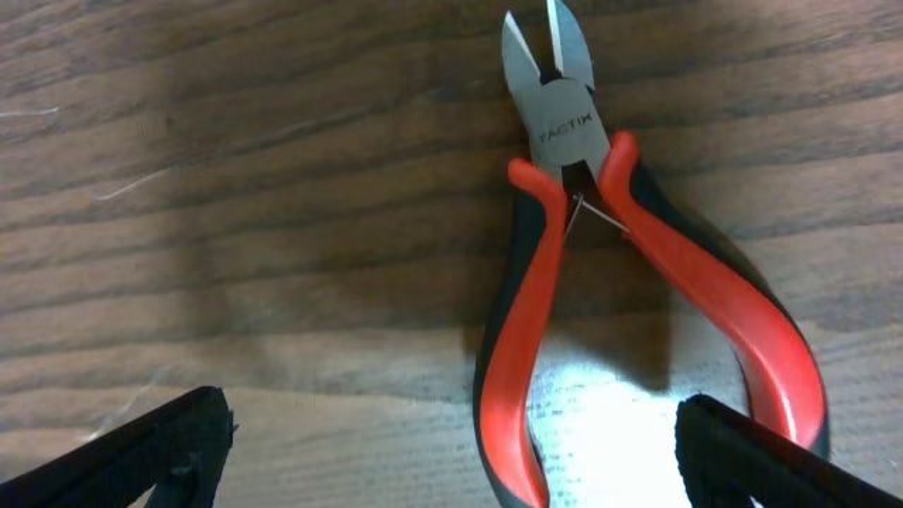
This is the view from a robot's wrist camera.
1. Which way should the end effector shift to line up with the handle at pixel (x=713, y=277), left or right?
right
